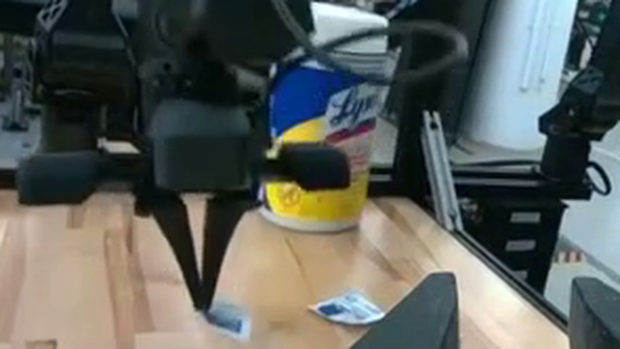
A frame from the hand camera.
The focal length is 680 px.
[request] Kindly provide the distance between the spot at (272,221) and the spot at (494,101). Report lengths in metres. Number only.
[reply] 3.32
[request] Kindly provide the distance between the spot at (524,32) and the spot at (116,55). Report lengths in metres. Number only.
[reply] 3.26
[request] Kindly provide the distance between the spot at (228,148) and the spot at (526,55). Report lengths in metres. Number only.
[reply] 3.49
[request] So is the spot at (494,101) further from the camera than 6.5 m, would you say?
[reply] nope
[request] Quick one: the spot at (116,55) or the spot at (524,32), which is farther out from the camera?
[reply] spot at (524,32)
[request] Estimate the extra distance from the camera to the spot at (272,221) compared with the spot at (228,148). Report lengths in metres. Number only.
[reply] 0.26
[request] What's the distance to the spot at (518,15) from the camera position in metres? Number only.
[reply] 3.58
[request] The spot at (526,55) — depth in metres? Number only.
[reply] 3.60
